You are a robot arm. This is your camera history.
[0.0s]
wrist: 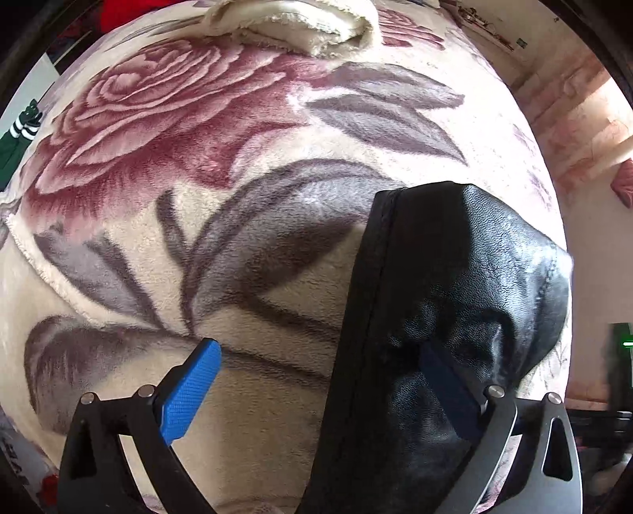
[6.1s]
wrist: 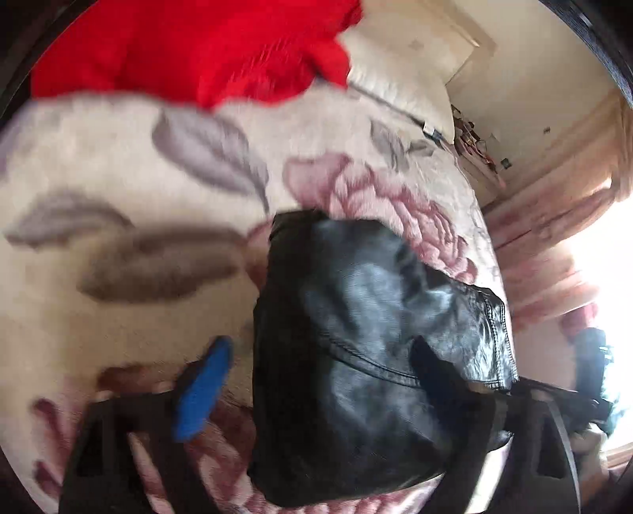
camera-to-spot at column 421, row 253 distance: 438 mm
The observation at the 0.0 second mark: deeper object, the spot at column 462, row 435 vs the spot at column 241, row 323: the spot at column 241, row 323
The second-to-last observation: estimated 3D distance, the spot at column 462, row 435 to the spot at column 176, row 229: 242 mm
